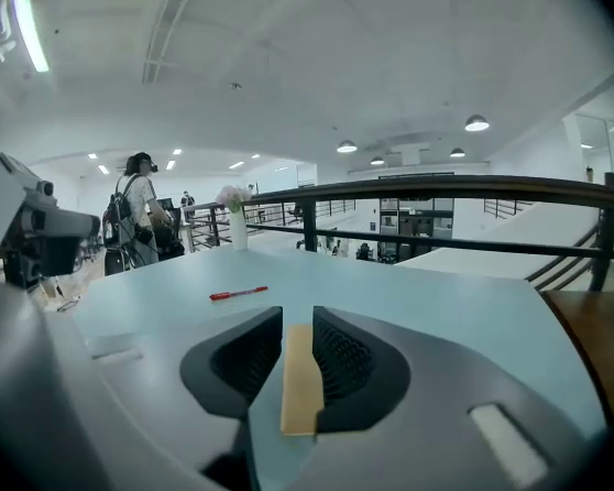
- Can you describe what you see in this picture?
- My gripper is over a pale blue table with a tan rectangular object between its fingers, a red pen and a vase of flowers on the table, and a railing and people in a bright white indoor space beyond.
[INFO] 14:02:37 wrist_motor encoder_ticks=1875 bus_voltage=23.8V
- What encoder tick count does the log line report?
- 1875 ticks
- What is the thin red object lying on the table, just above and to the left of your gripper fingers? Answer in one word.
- Pen
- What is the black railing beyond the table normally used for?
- It keeps people from falling over the edge.
- Out of point (407, 144) and the red pen at (230, 294), which one is the farther away?
- Point (407, 144)
